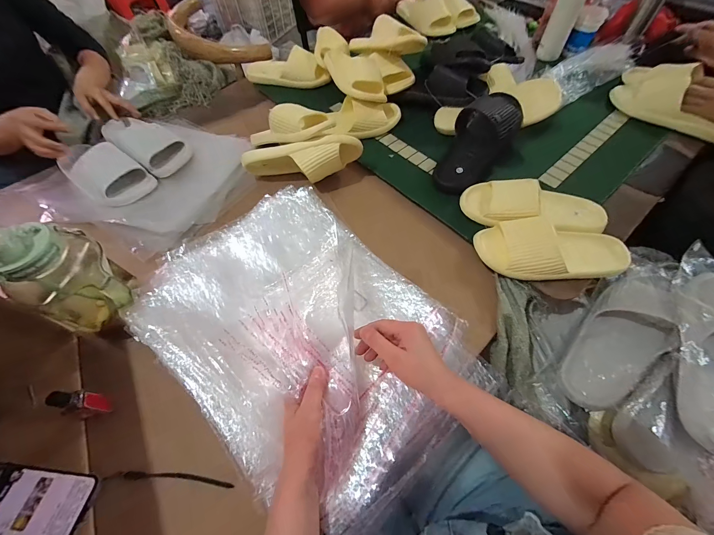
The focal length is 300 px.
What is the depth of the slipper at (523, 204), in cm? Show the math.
Opposite edges: (459, 200), (604, 209)
True size parallel to the image plane ≈ 27.5 cm
Size in the image = √((604 − 459)² + (209 − 200)²) = 145 px
Distance = focal length × true size ÷ size in the image = 300 × 27.5 ÷ 145 = 56.9 cm
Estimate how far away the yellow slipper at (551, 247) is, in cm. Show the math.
Opposite edges: (476, 252), (625, 245)
True size parallel to the image plane ≈ 25.4 cm
Size in the image = √((625 − 476)² + (252 − 245)²) = 149 px
Distance = focal length × true size ÷ size in the image = 300 × 25.4 ÷ 149 = 51.1 cm
